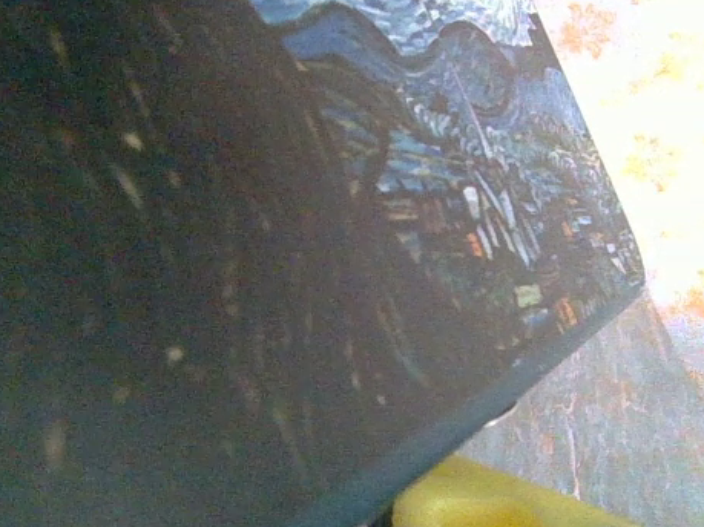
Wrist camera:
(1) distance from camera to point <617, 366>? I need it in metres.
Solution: ~0.378m
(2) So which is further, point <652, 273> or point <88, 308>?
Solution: point <652, 273>
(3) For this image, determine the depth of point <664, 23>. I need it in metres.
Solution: ~0.583m
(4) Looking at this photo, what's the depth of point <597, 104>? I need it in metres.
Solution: ~0.624m
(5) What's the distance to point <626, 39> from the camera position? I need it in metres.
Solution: ~0.600m
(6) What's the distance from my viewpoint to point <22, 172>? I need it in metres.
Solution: ~0.042m
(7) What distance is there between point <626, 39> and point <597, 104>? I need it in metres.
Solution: ~0.065m
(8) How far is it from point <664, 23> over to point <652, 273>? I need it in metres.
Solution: ~0.239m
